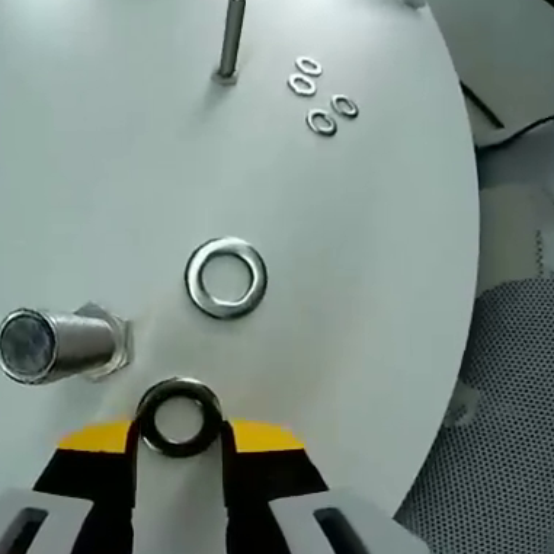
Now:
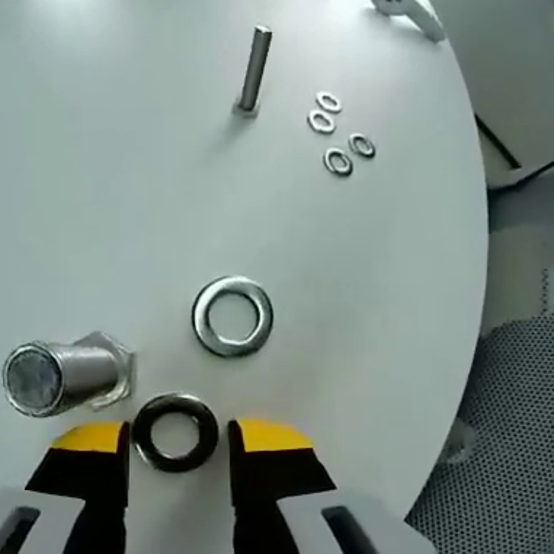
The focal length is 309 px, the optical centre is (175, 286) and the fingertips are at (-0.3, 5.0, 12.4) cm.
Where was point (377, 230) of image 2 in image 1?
[365, 187]
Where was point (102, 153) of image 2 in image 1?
[84, 130]
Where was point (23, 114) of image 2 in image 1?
[3, 102]
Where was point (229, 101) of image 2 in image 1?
[207, 69]
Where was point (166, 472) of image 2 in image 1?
[171, 457]
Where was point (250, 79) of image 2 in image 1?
[228, 46]
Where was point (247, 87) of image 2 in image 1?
[225, 55]
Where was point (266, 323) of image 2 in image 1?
[260, 284]
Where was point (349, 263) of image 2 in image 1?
[339, 220]
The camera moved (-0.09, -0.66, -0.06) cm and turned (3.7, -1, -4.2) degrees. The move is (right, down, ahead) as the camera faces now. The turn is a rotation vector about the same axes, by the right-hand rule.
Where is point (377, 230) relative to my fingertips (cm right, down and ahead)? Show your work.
Match in image 1: (365, 187)
Lens distortion: too large to triangulate
Depth by eye ≈ 14.1 cm
Right of the camera ≈ 11.1 cm
Down from the camera ≈ -3.1 cm
From the fingertips = (right, down, depth) - fingertips = (11.1, -3.1, 14.1) - (-0.3, 5.0, 12.4) = (11.4, -8.1, 1.7) cm
Between the fingers? no
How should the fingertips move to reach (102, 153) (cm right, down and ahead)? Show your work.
Match in image 1: (84, 130)
Lens distortion: too large to triangulate
Depth by eye ≈ 15.5 cm
Right of the camera ≈ -4.0 cm
Down from the camera ≈ -7.3 cm
From the fingertips = (right, down, depth) - fingertips = (-4.0, -7.3, 15.5) - (-0.3, 5.0, 12.4) = (-3.7, -12.3, 3.1) cm
Between the fingers? no
